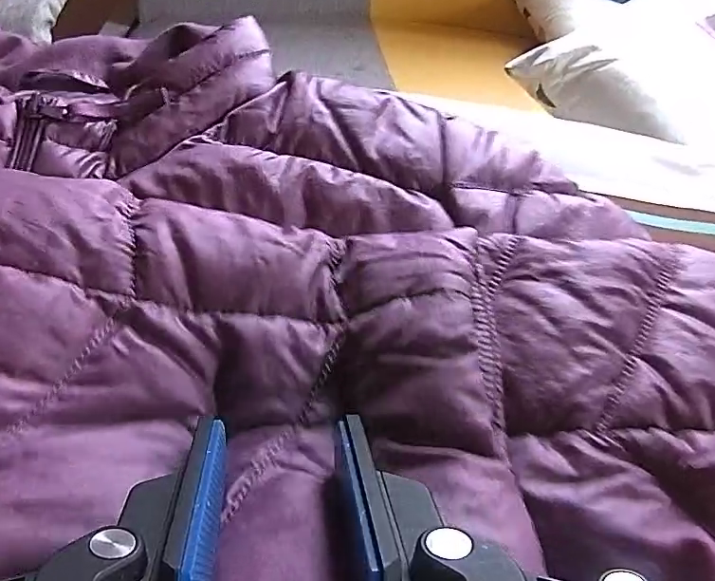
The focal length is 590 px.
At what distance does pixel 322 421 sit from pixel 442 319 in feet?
0.128

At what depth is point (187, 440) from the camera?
12.0cm

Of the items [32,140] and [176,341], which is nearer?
[176,341]

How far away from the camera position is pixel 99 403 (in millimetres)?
118

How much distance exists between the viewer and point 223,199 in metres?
0.182

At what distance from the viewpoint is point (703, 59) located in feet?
1.792

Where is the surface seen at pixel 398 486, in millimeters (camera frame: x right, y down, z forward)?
(8, 34, 97)

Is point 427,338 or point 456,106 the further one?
point 456,106

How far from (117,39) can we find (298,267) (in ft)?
0.643

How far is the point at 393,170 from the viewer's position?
20.4 cm

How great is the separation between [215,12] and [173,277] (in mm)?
837

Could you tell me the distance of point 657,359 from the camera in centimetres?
14.5

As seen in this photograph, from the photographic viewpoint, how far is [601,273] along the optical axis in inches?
6.43

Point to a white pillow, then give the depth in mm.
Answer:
(678, 65), 538 mm

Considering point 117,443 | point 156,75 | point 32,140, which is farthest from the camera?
point 156,75

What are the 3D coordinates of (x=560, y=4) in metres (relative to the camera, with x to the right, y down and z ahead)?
(0.319, -0.425, 0.770)

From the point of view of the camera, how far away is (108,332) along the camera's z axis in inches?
5.11

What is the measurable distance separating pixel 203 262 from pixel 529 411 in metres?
0.090
